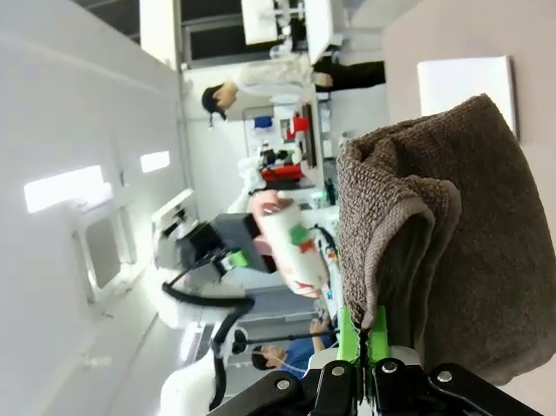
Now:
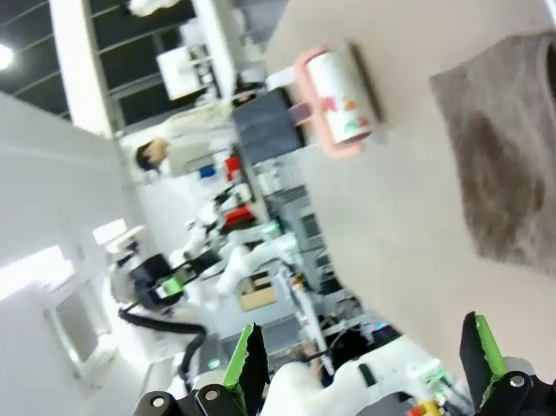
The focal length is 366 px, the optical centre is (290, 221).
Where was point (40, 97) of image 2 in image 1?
[113, 15]
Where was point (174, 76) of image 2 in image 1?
[253, 21]
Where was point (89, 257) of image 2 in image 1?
[130, 183]
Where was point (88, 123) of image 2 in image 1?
[156, 50]
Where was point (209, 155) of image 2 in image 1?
[269, 107]
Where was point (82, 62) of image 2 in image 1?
out of view
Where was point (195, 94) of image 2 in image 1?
[270, 43]
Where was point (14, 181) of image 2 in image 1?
[71, 94]
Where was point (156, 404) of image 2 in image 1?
on the gripper
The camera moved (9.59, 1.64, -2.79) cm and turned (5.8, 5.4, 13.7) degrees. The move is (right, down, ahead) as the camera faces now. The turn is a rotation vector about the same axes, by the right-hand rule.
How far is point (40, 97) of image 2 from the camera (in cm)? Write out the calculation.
In image 1: (113, 15)
Lens distortion: too large to triangulate
Depth by eye ~ 454.3 cm
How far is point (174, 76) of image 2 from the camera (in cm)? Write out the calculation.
In image 1: (253, 21)
Lens distortion: too large to triangulate
Depth by eye ~ 445.8 cm
